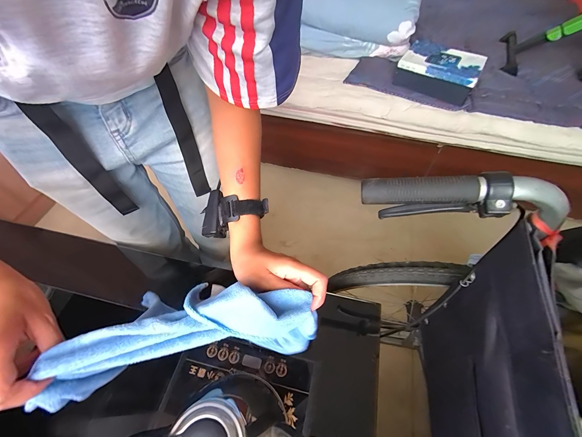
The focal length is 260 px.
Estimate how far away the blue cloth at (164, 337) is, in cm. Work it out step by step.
Edges: (29, 370), (311, 301)
Actual span ≈ 32.0 cm
Span in pixels = √((311 - 29)² + (370 - 301)²) = 290 px
Depth = focal length · actual span / span in pixels = 260 · 32.0 / 290 = 28.7 cm
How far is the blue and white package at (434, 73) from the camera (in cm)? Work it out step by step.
Edges: (401, 58), (476, 84)
Actual span ≈ 29.6 cm
Span in pixels = √((476 - 401)² + (84 - 58)²) = 79 px
Depth = focal length · actual span / span in pixels = 260 · 29.6 / 79 = 97.4 cm
